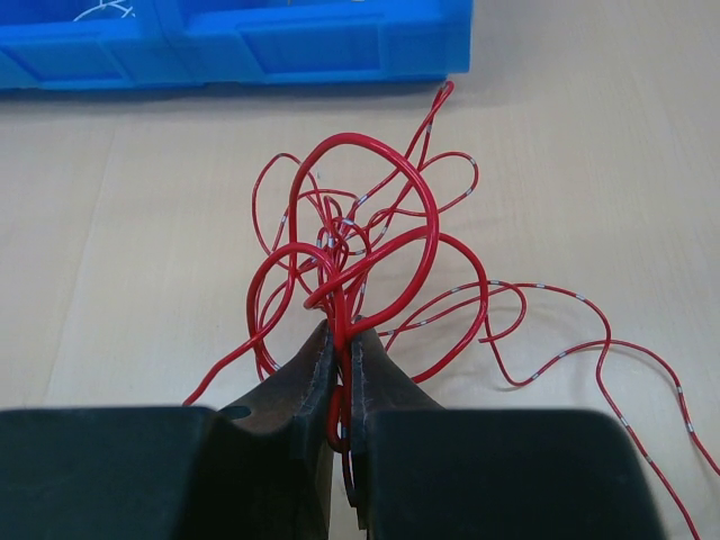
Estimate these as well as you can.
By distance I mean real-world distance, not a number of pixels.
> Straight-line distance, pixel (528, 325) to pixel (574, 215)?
5.9 cm
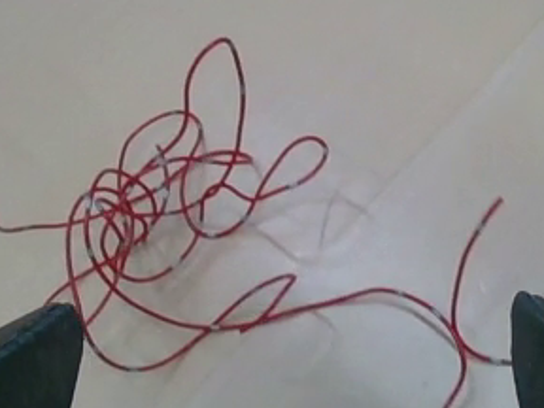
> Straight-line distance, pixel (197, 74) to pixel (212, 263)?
8.1 cm
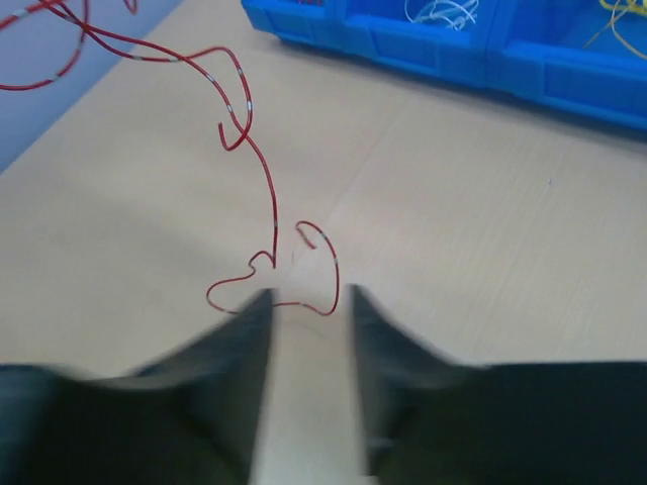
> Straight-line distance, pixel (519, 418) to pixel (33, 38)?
76.3 cm
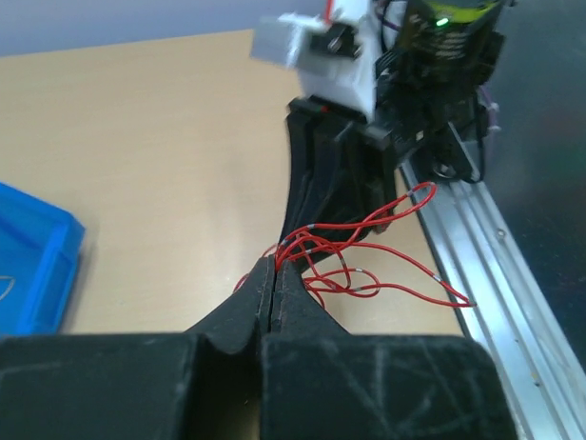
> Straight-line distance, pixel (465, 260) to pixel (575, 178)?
20.2 cm
